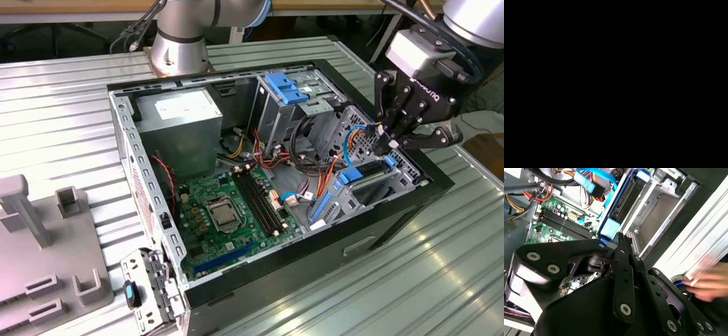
Camera-to-dark disk at <628, 196> range? Tell me briefly.
I'd estimate 19.1 cm.
Distance of the spot at pixel <668, 325> from the lens? Tell me briefly.
Around 6.5 cm.
What's the camera depth reading for the spot at pixel <690, 236>? Tell me briefly.
Roughly 38.6 cm.
